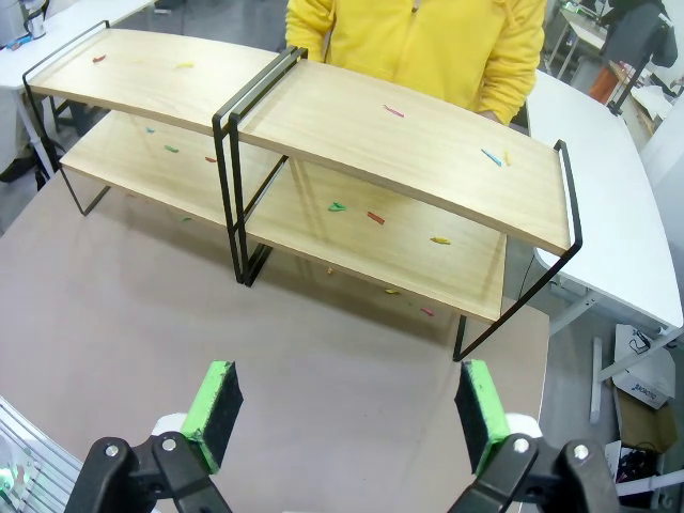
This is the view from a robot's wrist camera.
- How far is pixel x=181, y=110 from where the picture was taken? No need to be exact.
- About 40 centimeters.
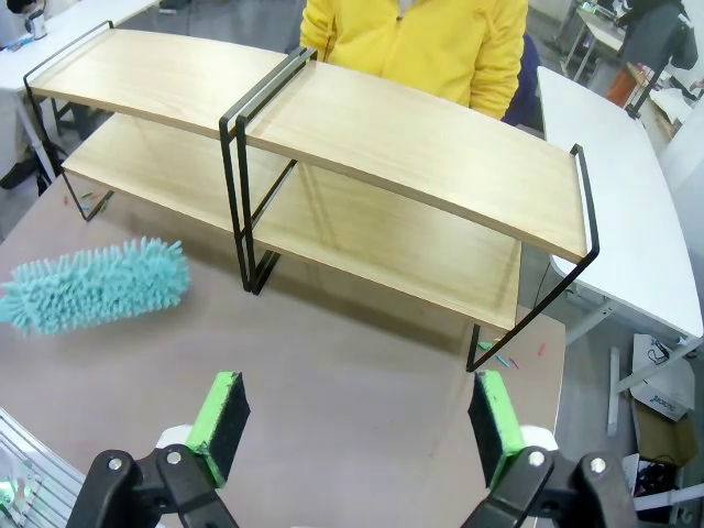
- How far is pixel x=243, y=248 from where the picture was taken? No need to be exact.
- About 56 centimeters.
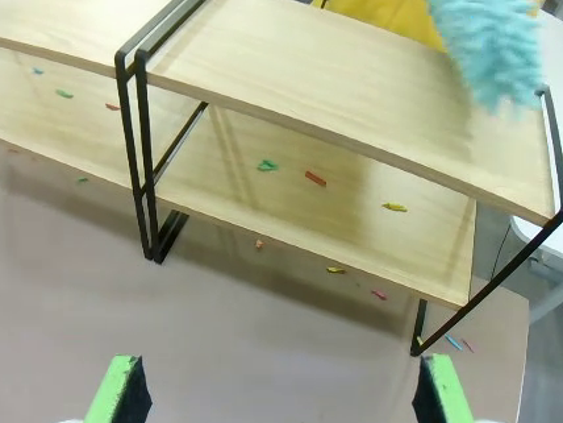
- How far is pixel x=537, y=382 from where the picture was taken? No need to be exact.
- About 146 centimeters.
